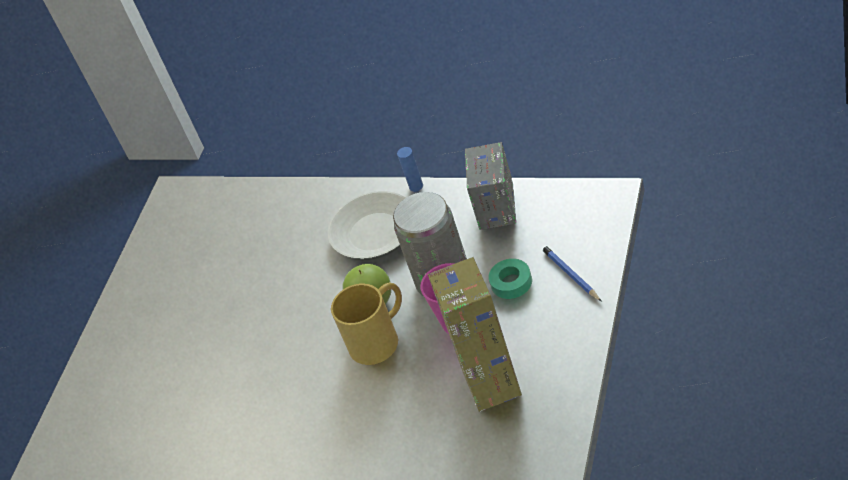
- length the box at (490, 186) please
- 0.13 m
- For the log: distance between the roll of tape at (513, 286) and the box at (490, 186)?
- 0.16 m
